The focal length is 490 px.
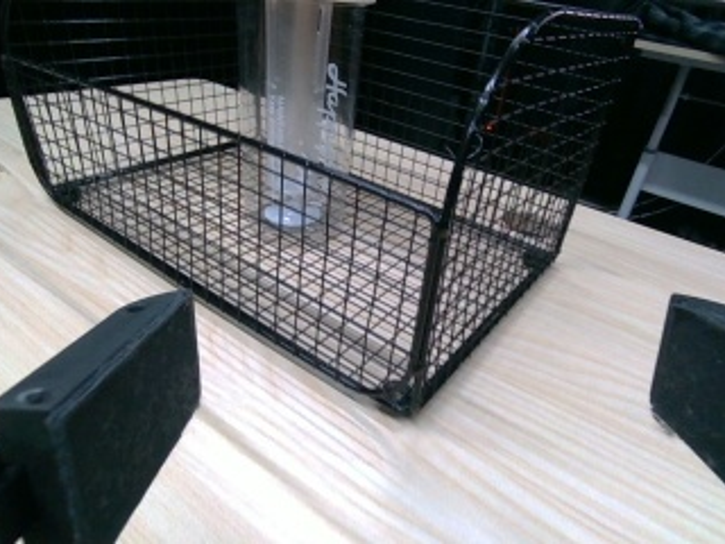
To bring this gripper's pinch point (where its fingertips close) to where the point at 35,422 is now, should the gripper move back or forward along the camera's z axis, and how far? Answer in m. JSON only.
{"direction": "back", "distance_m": 0.058}

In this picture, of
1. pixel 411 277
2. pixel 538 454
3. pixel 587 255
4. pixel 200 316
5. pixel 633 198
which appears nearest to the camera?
pixel 538 454

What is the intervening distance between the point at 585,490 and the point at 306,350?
0.139 meters

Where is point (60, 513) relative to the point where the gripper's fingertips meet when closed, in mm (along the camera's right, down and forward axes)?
(-47, 22, -54)

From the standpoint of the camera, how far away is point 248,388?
0.233m

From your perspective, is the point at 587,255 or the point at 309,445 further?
the point at 587,255

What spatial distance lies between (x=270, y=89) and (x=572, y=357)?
0.758 ft

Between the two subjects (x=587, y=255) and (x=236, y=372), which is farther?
(x=587, y=255)

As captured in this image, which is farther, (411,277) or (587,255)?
(587,255)

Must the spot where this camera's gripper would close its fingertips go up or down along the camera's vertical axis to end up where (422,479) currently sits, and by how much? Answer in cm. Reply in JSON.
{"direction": "down", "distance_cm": 7.9}

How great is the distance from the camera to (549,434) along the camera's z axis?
22.7cm

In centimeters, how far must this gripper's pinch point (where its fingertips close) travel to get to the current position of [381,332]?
16.7

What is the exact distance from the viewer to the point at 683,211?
6.185 feet

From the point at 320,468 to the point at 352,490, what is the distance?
1.6cm

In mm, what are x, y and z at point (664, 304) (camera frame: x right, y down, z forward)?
(208, 23, 332)

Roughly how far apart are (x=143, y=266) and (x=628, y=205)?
6.093 ft

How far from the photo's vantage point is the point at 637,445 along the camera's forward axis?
0.227 m

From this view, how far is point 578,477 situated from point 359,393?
102 mm

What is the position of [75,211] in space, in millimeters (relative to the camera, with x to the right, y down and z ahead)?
(-197, -41, 342)

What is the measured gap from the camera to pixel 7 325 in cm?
25.4

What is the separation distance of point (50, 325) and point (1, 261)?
0.075 m

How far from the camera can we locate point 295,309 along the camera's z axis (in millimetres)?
286

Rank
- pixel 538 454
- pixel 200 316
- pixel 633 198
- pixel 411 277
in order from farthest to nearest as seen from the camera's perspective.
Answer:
1. pixel 633 198
2. pixel 411 277
3. pixel 200 316
4. pixel 538 454

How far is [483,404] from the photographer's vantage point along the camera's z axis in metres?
0.238

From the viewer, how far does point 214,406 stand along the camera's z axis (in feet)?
0.729

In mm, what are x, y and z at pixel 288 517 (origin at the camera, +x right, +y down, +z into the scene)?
(-27, 91, 183)

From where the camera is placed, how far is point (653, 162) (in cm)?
172.6
